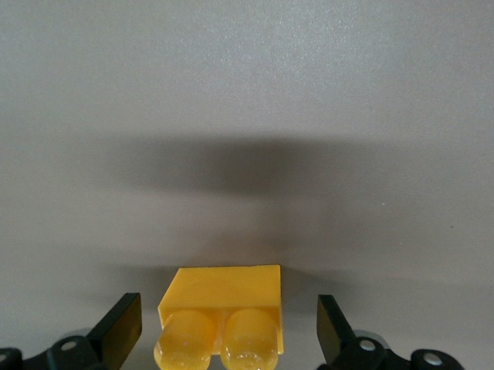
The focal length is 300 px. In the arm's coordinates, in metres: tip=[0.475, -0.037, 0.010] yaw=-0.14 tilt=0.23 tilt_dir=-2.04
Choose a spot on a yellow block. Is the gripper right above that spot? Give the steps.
Yellow block: at (224, 304)
Spot straight below the gripper: (230, 301)
Gap right in the image: about -0.001 m
Gap up in the image: about 0.010 m
Image right, in the arm's axes = (cos(yaw), sin(yaw)) = (cos(-0.14), sin(-0.14)) = (0.990, -0.140)
Image up, in the arm's axes = (-sin(yaw), cos(yaw)) = (0.140, 0.990)
Move = gap right * image right + gap up * image up = -0.001 * (0.990, -0.140) + 0.010 * (0.140, 0.990) = (0.000, 0.010) m
New position = tip + move = (0.475, -0.037) + (0.000, 0.010) = (0.475, -0.027) m
Distance to move = sqrt(0.000^2 + 0.010^2) = 0.010 m
Lined up (within 0.02 m)? 0.010 < 0.02, so yes
